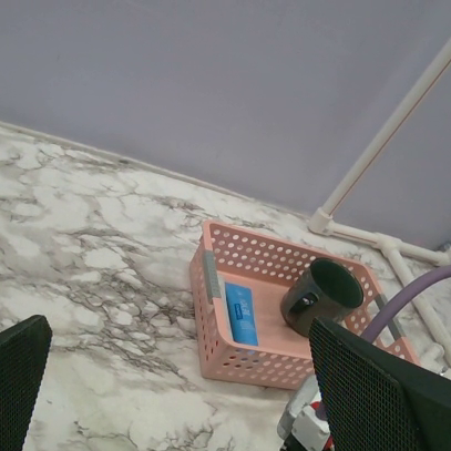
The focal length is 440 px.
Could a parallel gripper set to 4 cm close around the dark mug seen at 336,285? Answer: No.
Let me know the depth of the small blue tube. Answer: 59.9 cm.
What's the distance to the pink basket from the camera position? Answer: 66.4 cm.
